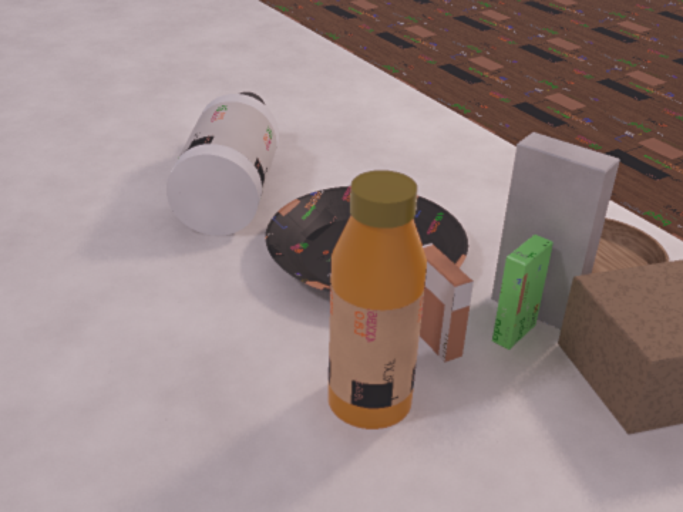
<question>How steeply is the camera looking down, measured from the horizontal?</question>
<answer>35 deg</answer>
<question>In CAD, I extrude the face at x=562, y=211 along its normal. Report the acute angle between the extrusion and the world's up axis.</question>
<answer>90 deg</answer>
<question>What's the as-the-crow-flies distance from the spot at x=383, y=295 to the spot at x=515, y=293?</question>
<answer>11.3 centimeters</answer>
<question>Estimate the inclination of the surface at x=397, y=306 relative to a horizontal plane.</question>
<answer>89 deg</answer>
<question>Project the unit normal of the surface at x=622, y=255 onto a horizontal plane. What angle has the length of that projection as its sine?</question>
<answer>0 deg</answer>
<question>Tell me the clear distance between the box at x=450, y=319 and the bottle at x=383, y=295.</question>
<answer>3.0 centimeters</answer>
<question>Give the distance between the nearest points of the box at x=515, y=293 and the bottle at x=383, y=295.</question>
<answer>6.5 centimeters</answer>
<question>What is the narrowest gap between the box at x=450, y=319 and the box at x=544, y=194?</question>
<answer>4.8 centimeters</answer>
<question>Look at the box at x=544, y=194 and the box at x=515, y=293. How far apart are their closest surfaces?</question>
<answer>0.5 centimeters</answer>
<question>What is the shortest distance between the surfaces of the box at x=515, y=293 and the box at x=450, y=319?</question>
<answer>2.3 centimeters</answer>
